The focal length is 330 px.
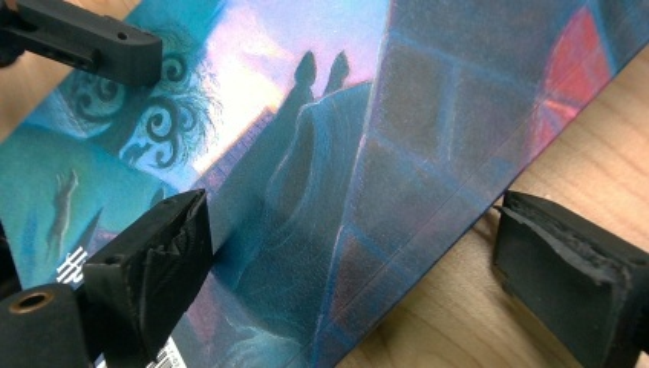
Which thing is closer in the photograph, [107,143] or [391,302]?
[391,302]

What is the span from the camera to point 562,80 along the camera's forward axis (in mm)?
75

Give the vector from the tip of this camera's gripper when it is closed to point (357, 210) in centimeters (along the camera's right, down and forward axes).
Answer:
(0.0, 0.0, -3.0)

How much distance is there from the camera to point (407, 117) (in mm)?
82

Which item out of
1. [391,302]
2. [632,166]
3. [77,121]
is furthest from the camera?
[77,121]

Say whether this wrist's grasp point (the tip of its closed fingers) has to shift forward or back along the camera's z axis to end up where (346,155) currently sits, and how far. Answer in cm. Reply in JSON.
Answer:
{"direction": "back", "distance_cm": 2.7}

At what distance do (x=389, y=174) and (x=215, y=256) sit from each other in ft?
0.178

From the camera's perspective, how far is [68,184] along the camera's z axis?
11.9 centimetres

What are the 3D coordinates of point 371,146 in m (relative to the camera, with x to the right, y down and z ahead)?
(0.012, -0.009, 0.083)

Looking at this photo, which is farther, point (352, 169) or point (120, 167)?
point (120, 167)

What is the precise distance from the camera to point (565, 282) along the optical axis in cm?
6.2

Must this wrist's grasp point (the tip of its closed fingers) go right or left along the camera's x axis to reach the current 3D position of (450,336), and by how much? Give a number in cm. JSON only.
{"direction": "right", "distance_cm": 3.0}

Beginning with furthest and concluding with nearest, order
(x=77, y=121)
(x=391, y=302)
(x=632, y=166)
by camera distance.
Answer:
(x=77, y=121) → (x=632, y=166) → (x=391, y=302)

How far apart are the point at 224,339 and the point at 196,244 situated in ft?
0.095

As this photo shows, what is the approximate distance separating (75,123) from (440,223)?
0.442 ft

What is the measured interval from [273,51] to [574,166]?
10.5cm

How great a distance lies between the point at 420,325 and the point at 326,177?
5.9cm

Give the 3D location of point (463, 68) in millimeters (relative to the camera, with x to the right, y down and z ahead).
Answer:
(34, -28, 80)

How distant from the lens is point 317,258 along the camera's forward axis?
0.084m

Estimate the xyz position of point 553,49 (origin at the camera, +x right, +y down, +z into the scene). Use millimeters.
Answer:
(52, -30, 75)

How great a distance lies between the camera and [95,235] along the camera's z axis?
10.9 centimetres

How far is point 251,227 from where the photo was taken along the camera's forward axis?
0.092 meters

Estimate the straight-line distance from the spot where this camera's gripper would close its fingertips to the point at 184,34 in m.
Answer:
0.092

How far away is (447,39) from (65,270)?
0.139m

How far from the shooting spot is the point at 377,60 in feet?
0.286

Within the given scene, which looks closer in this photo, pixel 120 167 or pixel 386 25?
pixel 386 25

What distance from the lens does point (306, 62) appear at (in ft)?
0.309
